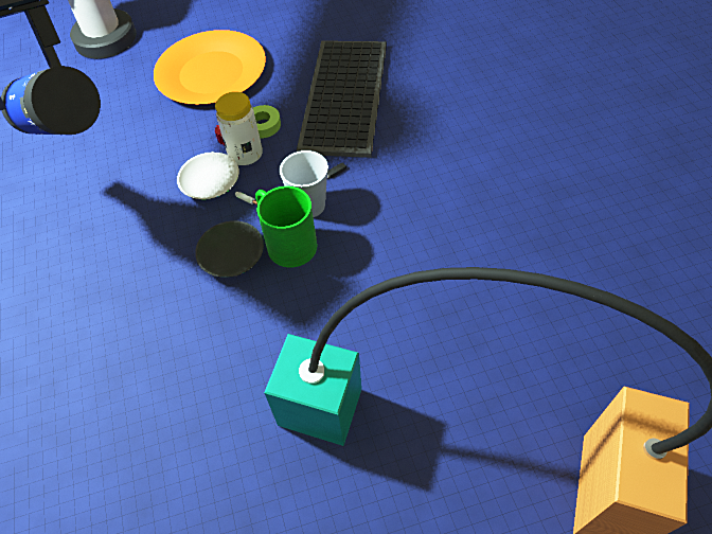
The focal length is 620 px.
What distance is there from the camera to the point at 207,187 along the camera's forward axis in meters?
1.04

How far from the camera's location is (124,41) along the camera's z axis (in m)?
1.26

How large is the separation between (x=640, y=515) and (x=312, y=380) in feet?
1.16

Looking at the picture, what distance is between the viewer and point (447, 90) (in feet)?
3.79

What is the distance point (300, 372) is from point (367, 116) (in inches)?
21.75

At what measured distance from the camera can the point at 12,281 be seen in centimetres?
95.3

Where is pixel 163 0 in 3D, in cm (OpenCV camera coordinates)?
(-43.2, -59.9, 136.6)

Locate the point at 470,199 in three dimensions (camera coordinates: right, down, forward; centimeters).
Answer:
(18.3, -10.8, 100.8)

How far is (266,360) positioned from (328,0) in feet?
2.79

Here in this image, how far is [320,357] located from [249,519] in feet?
0.71

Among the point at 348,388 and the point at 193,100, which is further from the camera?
the point at 193,100

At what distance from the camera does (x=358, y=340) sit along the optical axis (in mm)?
874

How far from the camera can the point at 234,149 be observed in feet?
3.39

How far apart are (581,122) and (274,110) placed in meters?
0.53

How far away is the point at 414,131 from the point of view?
1.10 meters

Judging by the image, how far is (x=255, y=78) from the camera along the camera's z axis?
1.17 metres

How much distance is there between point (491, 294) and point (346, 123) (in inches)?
15.98

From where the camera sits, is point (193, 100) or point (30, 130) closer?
point (30, 130)

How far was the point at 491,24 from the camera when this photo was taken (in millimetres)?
1256

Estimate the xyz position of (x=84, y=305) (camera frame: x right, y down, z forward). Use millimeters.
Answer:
(-416, 59, 922)
